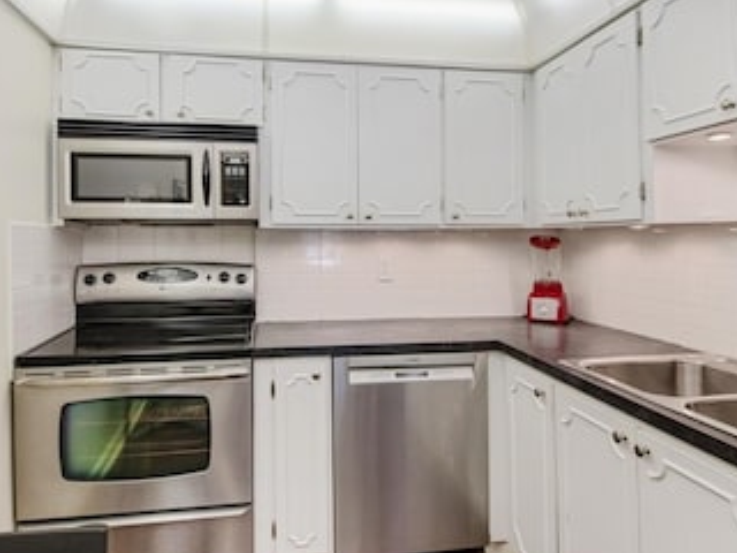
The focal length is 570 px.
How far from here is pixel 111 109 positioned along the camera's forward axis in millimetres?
2380

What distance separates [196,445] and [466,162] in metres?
1.74

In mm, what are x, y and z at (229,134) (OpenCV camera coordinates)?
(-624, -627, 2506)

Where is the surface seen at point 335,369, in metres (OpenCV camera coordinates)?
(-0.14, 0.37, 2.30)

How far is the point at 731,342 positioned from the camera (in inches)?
80.0

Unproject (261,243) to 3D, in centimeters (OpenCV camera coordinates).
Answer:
(-54, -17, 285)

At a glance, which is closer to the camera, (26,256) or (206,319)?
(26,256)

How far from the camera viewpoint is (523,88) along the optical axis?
2.83 metres

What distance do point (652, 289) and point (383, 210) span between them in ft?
3.90

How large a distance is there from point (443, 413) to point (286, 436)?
2.11 feet

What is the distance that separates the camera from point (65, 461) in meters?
2.03

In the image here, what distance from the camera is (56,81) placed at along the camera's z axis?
2.34 metres

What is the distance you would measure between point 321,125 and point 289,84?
0.76 feet

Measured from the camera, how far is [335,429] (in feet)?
7.56

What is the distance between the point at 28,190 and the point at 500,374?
200cm

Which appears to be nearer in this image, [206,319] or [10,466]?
[10,466]

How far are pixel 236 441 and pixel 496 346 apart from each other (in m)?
1.12

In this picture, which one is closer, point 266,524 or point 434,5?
point 266,524

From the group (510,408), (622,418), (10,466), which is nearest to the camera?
(622,418)

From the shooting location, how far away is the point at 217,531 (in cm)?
220

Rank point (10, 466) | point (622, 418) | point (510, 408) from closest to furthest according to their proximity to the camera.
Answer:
point (622, 418)
point (10, 466)
point (510, 408)

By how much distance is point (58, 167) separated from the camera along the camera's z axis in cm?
230

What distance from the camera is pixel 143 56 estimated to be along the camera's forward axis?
241 cm
